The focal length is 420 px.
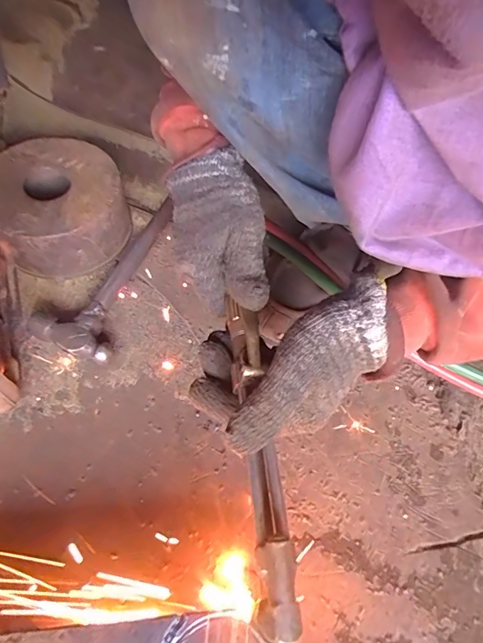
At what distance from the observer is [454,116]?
186 millimetres

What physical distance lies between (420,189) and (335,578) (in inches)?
13.11

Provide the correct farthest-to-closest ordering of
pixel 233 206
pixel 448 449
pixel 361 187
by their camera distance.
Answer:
pixel 448 449, pixel 233 206, pixel 361 187

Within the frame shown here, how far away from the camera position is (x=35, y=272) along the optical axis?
1.685ft

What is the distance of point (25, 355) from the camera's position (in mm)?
470

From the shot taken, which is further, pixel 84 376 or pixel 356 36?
pixel 84 376

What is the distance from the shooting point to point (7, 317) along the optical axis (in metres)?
0.48

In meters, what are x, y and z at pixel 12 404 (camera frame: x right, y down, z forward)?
(-0.237, 0.087, 0.431)

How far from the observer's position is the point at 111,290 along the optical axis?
19.79 inches

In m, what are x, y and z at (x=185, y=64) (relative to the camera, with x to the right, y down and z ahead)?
(-0.028, -0.127, 0.211)

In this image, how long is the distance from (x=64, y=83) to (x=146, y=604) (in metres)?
0.75

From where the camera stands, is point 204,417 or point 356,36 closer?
point 356,36

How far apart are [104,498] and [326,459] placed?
0.734 ft

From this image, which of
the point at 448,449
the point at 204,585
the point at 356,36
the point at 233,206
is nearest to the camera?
the point at 356,36

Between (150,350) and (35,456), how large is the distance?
161mm

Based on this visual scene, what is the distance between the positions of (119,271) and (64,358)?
0.12 m

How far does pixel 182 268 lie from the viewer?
1.146 feet

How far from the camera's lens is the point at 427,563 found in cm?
37.4

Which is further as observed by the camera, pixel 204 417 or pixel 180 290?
pixel 180 290

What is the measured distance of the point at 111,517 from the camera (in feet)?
1.29

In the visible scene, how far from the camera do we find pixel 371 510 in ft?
1.31

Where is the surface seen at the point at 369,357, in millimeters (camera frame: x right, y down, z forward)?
(87, 25, 283)

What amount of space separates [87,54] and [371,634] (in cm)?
90.1
